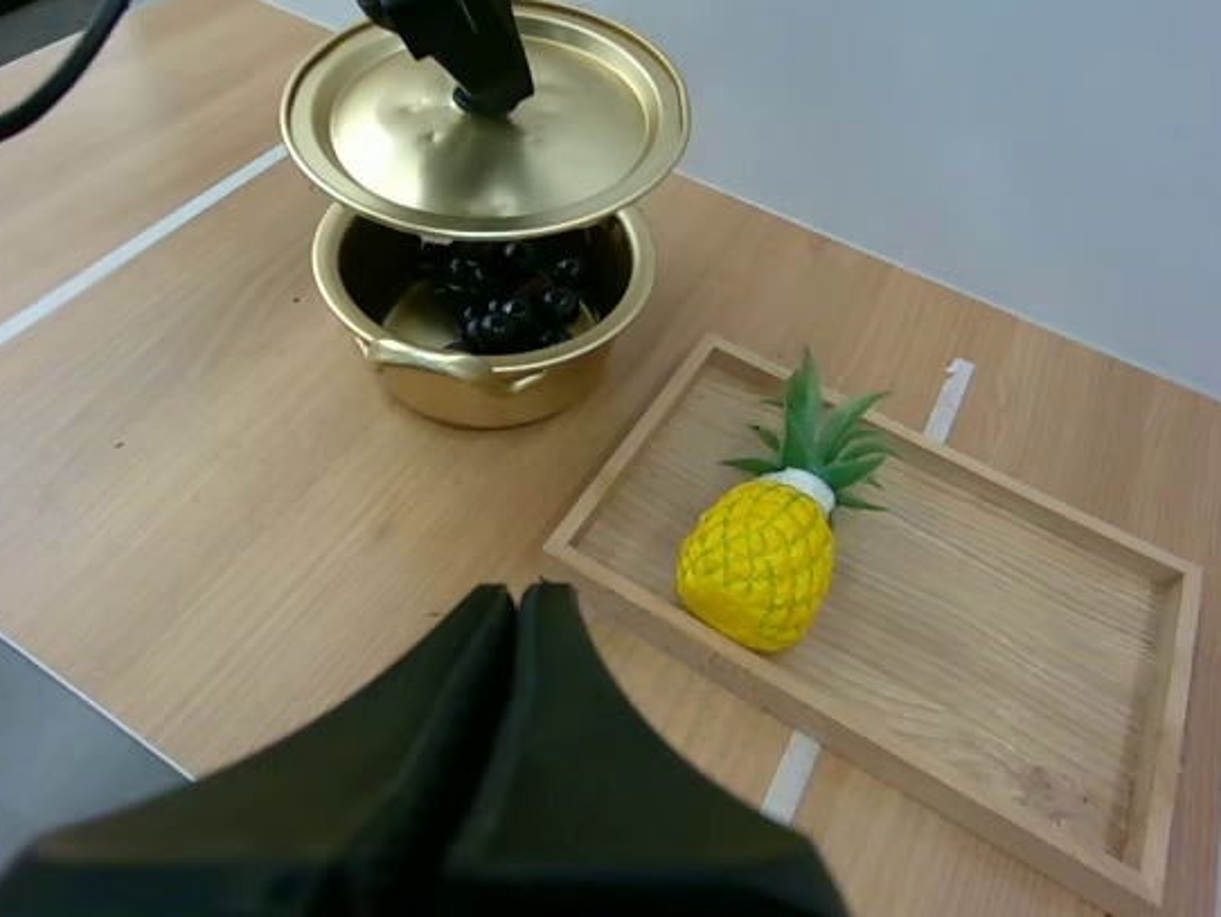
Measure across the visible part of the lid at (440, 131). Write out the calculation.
Physical size: about 16.7 cm
Edges: (293, 155), (682, 93)
Size in the image = sqrt((682 - 293)^2 + (155 - 93)^2) = 394 px
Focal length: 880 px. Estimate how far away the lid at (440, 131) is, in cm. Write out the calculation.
Distance = focal length * physical size / size in the image = 880 * 16.7 / 394 = 37.3 cm
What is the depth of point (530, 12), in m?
0.413
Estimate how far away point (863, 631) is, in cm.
38.1
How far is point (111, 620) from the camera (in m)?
0.361
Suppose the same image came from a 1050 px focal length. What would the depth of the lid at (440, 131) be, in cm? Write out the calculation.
Distance = focal length * physical size / size in the image = 1050 * 16.7 / 394 = 44.5 cm
